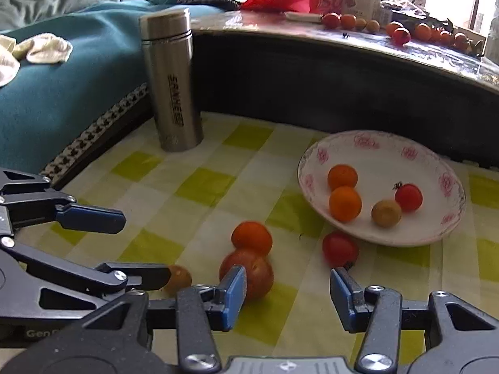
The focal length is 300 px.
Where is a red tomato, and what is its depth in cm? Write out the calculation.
Pixel: (339, 249)
Endpoints: (321, 249), (358, 249)
Size in pixels = 358 - 321 = 37 px
Physical size ~ 3.2 cm
Distance = focal length * physical size / size in pixels = 300 * 3.2 / 37 = 25.9 cm
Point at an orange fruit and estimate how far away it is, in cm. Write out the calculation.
Pixel: (251, 237)
Endpoints: (233, 231), (272, 243)
Size in pixels = sqrt((272 - 233)**2 + (243 - 231)**2) = 41 px
Physical size ~ 3.5 cm
Distance = focal length * physical size / size in pixels = 300 * 3.5 / 41 = 25.6 cm
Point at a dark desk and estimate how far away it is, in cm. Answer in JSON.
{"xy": [365, 56], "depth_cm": 32.7}
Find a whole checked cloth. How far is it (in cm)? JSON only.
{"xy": [204, 185], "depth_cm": 33.7}
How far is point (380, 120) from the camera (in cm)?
38.4
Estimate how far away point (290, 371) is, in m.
0.055
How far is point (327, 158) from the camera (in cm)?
34.8
